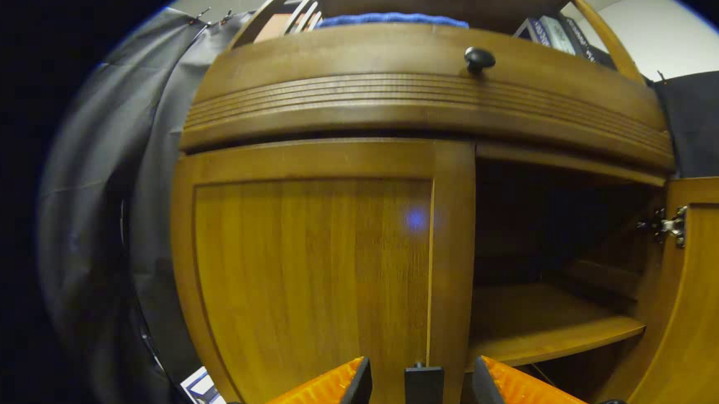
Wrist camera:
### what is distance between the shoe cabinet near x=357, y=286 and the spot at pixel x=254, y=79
Close to 221 mm.

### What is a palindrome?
A palindrome is a word or phrase that reads the same forwards and backwards.

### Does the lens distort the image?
Yes, strong fisheye distortion.

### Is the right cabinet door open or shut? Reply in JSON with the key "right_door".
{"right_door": "open"}

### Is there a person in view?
No, nobody is visible.

